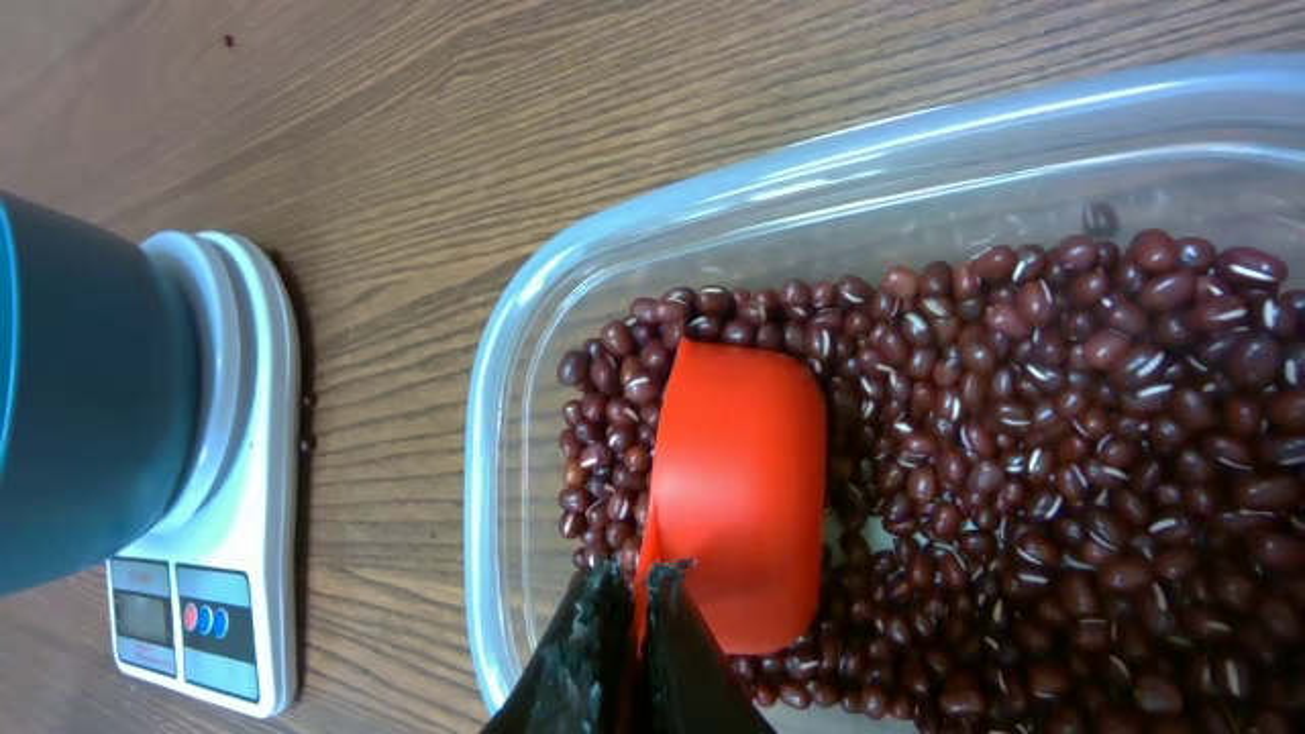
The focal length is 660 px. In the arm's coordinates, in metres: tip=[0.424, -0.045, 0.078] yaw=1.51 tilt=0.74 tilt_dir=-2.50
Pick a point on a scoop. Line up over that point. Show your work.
Scoop: at (737, 500)
Spot straight below the gripper: (722, 575)
Gap right in the image: about 0.003 m
Gap up in the image: about 0.013 m
Image right, in the arm's axes = (cos(yaw), sin(yaw)) = (cos(1.51), sin(1.51)) = (0.061, 0.998)
Image up, in the arm's axes = (-sin(yaw), cos(yaw)) = (-0.998, 0.061)
Move = gap right * image right + gap up * image up = 0.003 * (0.061, 0.998) + 0.013 * (-0.998, 0.061) = (-0.013, 0.004) m
Goal = tip + move = (0.424, -0.045) + (-0.013, 0.004) = (0.411, -0.041) m
Length of the move = sqrt((-0.013)^2 + 0.004^2) = 0.014 m
Lined up to begin with (within 0.02 m)? 0.014 < 0.02, so yes
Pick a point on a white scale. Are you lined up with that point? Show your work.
White scale: at (200, 578)
Spot straight below the gripper: (722, 575)
Gap right in the image: about -0.280 m
Gap up in the image: about -0.040 m
Image right, in the arm's axes = (cos(yaw), sin(yaw)) = (cos(1.51), sin(1.51)) = (0.061, 0.998)
Image up, in the arm's axes = (-sin(yaw), cos(yaw)) = (-0.998, 0.061)
Move = gap right * image right + gap up * image up = -0.280 * (0.061, 0.998) + (-0.040) * (-0.998, 0.061) = (0.023, -0.282) m
Goal = tip + move = (0.424, -0.045) + (0.023, -0.282) = (0.447, -0.327) m
Length of the move = sqrt(0.023^2 + (-0.282)^2) = 0.283 m
Lined up (within 0.02 m)? 0.283 >= 0.02, so no
